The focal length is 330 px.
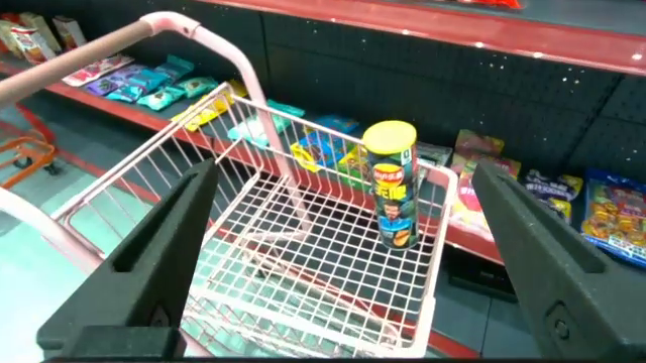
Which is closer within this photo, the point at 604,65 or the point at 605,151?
the point at 604,65

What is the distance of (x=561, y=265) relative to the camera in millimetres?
74

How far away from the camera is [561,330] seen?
0.245 ft

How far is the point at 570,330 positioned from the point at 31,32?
6.057 feet

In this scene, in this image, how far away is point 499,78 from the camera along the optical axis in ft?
2.478

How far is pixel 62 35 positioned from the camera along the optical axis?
143.8 centimetres

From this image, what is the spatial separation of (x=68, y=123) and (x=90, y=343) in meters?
2.395

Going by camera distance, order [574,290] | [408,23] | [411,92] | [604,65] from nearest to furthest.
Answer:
1. [574,290]
2. [604,65]
3. [408,23]
4. [411,92]

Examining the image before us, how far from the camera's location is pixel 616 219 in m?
0.666

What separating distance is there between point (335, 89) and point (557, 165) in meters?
0.623

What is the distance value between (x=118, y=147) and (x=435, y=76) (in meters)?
1.642

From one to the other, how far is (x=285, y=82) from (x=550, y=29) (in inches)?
30.58

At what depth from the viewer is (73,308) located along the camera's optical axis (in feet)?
0.221

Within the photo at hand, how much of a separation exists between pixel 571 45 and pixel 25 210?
652mm

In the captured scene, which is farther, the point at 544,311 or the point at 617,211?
the point at 617,211

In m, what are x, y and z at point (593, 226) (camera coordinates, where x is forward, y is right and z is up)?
(0.657, 0.547, -0.076)

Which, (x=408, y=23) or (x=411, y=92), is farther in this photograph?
(x=411, y=92)

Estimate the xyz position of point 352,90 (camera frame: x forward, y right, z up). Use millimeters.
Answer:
(955, 89, 287)

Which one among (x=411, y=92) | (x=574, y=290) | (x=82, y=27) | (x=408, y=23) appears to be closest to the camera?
(x=574, y=290)

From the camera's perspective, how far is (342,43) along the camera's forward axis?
884 millimetres

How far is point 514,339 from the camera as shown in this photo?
3.070ft

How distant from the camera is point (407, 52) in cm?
81.9

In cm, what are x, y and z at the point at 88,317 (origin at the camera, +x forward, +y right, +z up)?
(6.5, -4.7, -2.6)
